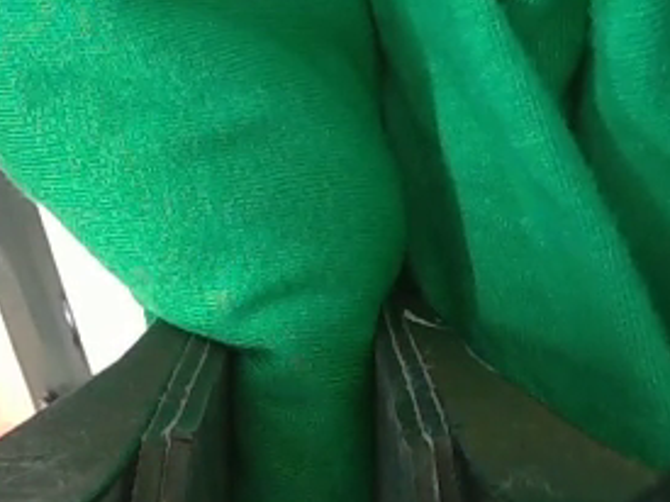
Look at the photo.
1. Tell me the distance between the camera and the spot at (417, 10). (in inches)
4.6 inches, roughly.
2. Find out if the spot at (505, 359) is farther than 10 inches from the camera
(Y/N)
N
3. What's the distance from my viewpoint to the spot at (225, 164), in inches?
Depth: 4.4 inches.
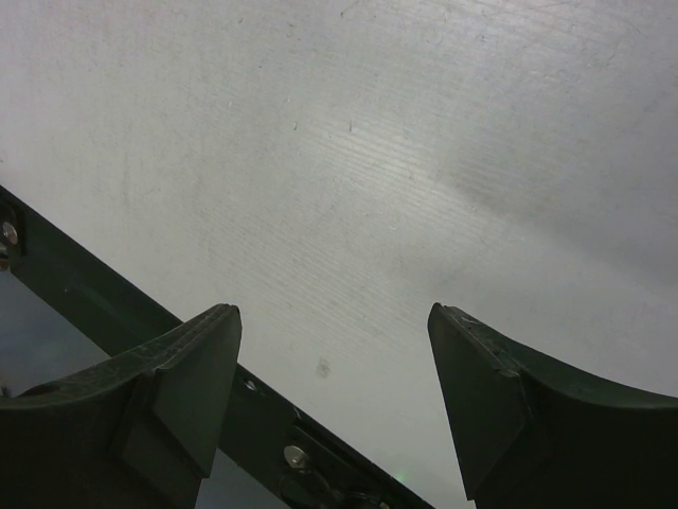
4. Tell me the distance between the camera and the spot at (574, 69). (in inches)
7.0 inches, roughly.
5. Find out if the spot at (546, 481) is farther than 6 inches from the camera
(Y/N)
N
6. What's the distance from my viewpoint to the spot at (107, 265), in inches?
Depth: 17.1 inches.
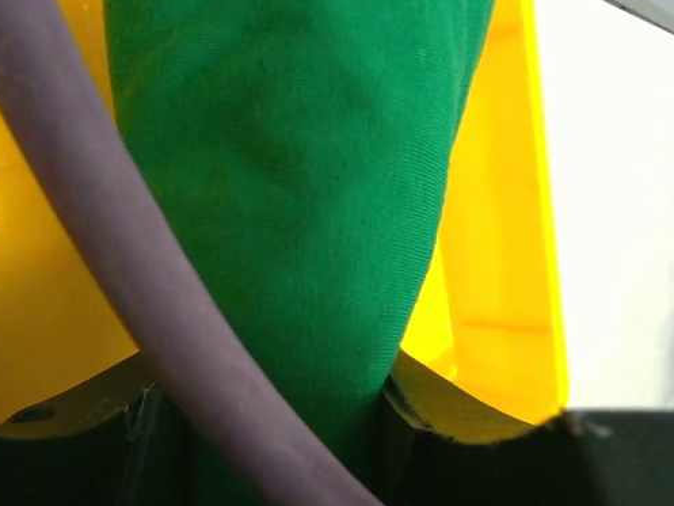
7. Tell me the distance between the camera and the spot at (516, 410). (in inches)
11.4 inches, roughly.
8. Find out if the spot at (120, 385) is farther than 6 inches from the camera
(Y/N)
N
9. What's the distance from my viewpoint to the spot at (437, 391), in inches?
Depth: 3.6 inches.
